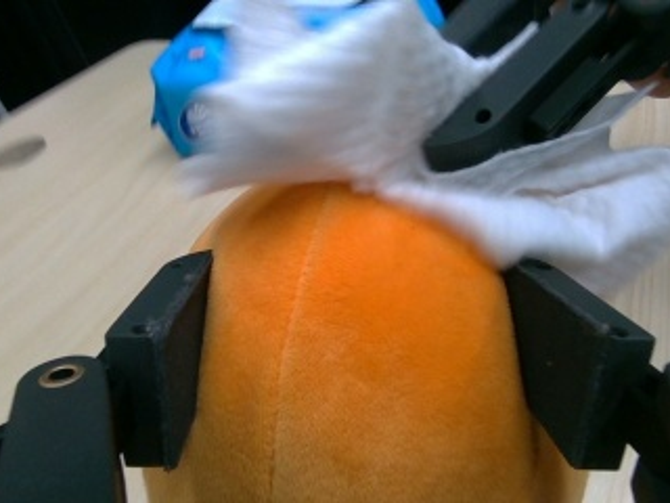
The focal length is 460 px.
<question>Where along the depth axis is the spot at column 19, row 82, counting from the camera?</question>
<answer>Approximately 1687 millimeters.</answer>
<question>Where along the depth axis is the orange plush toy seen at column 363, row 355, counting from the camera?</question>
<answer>Approximately 70 millimeters.</answer>
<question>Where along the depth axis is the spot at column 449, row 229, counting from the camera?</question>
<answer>Approximately 95 millimeters.</answer>
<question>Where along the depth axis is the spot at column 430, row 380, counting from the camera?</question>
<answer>Approximately 70 millimeters.</answer>
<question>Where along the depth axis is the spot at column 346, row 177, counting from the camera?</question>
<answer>Approximately 91 millimeters.</answer>
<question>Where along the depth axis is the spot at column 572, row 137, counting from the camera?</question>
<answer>Approximately 95 millimeters.</answer>
